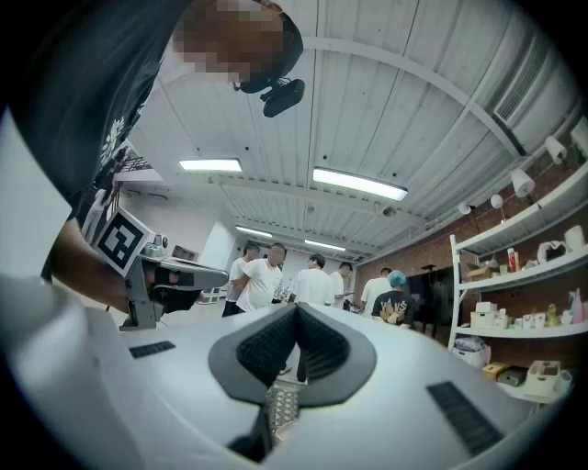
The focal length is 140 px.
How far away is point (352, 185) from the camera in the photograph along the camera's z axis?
1.56 metres

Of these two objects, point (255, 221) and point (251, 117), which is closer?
point (251, 117)

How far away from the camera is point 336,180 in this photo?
154.8 centimetres

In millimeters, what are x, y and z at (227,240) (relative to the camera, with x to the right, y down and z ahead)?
(-2216, 173, 4159)

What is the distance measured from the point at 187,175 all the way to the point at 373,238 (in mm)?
4831

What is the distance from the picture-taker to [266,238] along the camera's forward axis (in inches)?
187.26

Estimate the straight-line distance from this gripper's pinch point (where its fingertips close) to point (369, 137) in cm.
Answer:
182.9

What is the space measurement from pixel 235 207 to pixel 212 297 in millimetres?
2679

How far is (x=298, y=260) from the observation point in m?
4.65

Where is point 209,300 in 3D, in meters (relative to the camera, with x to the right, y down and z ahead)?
(-2.435, 1.832, 3.313)

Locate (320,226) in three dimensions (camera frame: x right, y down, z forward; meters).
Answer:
(0.622, -0.246, 3.611)

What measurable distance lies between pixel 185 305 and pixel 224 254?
452.7 centimetres

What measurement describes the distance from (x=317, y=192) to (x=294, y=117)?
4.015 ft

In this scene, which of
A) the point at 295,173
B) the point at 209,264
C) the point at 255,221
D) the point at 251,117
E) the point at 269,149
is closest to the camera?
the point at 251,117

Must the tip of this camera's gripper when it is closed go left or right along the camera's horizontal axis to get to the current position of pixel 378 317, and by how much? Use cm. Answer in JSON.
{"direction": "right", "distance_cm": 86.0}

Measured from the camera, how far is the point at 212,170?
2.34 m

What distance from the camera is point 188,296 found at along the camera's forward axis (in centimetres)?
16.2

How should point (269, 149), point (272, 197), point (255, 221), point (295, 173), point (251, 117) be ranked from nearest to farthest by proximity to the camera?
point (251, 117), point (269, 149), point (295, 173), point (272, 197), point (255, 221)

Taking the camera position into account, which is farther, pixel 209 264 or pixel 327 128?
pixel 209 264

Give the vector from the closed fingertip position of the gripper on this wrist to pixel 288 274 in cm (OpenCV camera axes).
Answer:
(-24.7, 125.7, 438.3)

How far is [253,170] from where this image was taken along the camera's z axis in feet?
7.23

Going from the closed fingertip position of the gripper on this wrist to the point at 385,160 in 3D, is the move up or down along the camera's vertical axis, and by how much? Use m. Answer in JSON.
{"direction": "up", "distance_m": 1.010}

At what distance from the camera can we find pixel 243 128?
1468 mm

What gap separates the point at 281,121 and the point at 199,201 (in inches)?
146.70

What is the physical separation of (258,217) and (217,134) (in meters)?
2.53

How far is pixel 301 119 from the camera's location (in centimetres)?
127.7

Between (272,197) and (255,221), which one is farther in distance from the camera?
(255,221)
